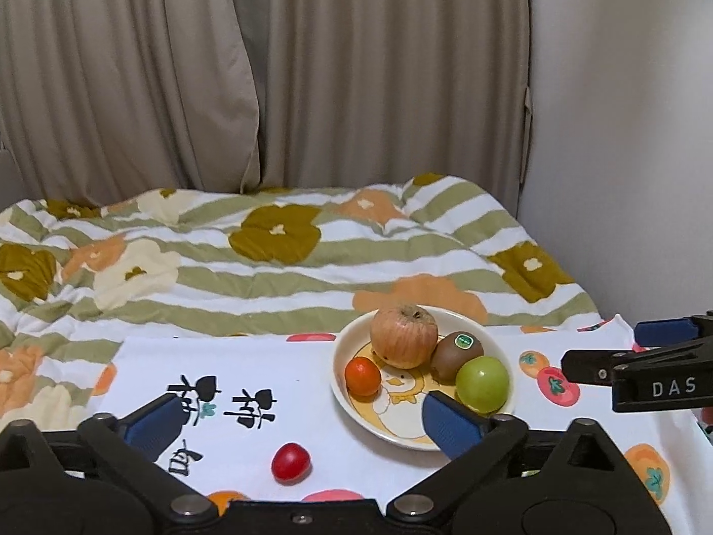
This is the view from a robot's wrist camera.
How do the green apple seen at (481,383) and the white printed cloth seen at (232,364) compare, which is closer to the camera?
the green apple
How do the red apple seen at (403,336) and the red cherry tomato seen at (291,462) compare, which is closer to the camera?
the red cherry tomato
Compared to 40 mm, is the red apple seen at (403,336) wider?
yes
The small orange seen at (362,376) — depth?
35.5 cm
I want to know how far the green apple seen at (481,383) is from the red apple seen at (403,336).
9.0 cm
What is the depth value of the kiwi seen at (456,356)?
36.2 cm
